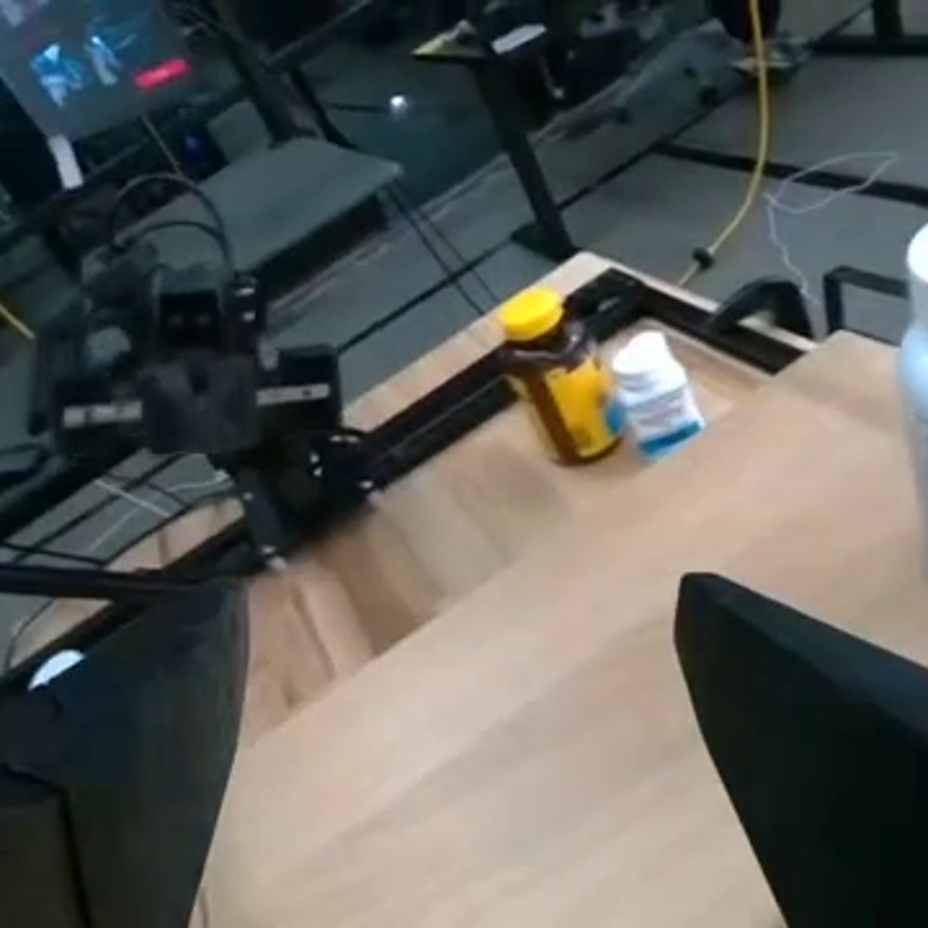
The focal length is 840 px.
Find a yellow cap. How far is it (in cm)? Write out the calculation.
Pixel: (529, 313)
Edges: (502, 328), (560, 299)
Apparent span = √((560 - 502)² + (328 - 299)²) = 65 px
Real span ≈ 4.8 cm
Distance from the camera = focal length · real span / apparent span = 840 · 4.8 / 65 = 62.0 cm
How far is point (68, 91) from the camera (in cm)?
114.7
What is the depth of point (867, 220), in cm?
224.5
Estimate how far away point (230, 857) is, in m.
0.354
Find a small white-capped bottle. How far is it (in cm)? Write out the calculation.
Pixel: (650, 377)
Edges: (621, 406), (688, 380)
Apparent span = √((688 - 621)² + (406 - 380)²) = 72 px
Real span ≈ 5.1 cm
Distance from the camera = focal length · real span / apparent span = 840 · 5.1 / 72 = 59.5 cm
